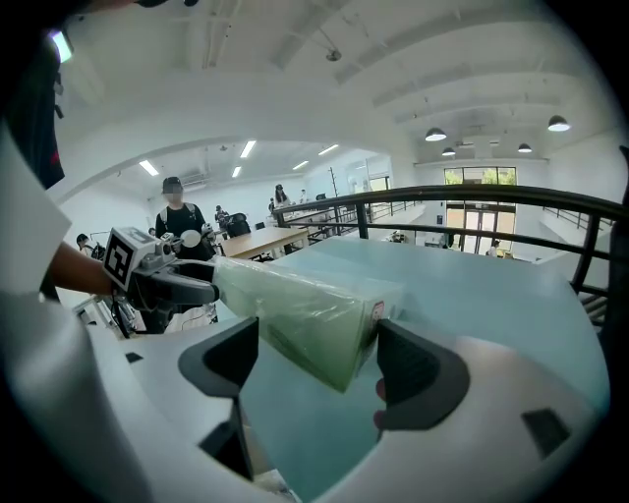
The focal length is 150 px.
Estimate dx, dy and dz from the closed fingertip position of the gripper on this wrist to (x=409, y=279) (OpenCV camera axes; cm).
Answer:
(30.9, 4.9, 30.7)

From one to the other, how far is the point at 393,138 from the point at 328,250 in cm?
574.5

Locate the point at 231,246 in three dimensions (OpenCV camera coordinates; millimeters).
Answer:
(-911, -12, 1523)

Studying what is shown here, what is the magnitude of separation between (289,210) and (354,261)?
1.51 metres

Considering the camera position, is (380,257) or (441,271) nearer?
(441,271)

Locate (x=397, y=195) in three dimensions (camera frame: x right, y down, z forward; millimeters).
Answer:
(504, -307, 792)

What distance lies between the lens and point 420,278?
1.319 ft

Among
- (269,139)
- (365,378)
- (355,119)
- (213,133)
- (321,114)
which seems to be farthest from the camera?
(355,119)

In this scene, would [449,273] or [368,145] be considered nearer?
[449,273]

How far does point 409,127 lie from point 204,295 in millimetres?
7218

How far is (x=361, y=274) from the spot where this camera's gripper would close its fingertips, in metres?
0.43

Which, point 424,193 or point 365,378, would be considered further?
point 424,193

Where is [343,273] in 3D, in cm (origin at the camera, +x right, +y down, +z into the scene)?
(11.2, 9.9, 54.1)

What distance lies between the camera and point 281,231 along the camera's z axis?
1.76 meters

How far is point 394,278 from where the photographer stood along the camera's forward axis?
43.6cm

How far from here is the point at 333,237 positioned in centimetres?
103.6

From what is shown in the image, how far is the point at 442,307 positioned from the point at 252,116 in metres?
2.88

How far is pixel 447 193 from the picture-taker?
22.51 inches

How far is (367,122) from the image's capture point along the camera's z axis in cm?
324.0

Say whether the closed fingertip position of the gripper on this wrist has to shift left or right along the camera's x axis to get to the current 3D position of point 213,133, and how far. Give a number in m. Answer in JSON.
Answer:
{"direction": "left", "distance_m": 1.343}

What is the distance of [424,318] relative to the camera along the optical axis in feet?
0.86

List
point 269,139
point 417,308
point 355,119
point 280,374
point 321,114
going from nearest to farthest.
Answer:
1. point 280,374
2. point 417,308
3. point 269,139
4. point 321,114
5. point 355,119

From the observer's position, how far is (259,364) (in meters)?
0.25

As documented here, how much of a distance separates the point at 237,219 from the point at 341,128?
2.99 metres

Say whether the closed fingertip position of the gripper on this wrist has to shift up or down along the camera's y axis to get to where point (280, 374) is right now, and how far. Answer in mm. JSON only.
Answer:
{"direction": "down", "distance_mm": 186}

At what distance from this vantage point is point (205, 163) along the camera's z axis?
4.59 m
